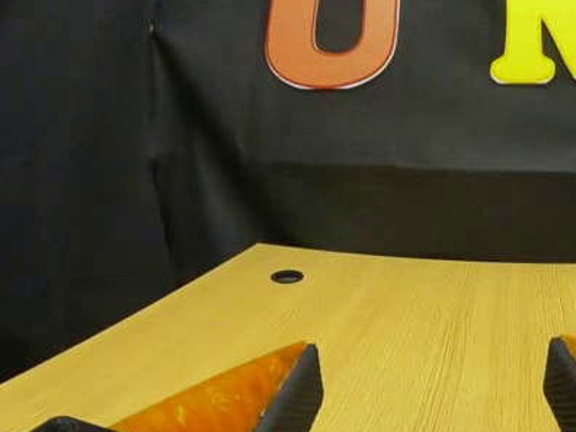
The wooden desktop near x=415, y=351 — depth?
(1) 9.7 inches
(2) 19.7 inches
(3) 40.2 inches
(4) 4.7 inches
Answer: 2
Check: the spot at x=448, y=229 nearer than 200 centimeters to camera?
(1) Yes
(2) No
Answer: 1
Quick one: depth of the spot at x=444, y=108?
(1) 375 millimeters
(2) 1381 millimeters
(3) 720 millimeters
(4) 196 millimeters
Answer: 3
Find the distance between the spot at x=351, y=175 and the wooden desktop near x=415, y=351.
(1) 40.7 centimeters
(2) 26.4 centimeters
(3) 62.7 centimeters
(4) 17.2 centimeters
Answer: 1
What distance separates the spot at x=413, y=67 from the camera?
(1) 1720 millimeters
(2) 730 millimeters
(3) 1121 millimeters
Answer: 2
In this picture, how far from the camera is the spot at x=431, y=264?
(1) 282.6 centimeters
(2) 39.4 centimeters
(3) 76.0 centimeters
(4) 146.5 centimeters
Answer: 3
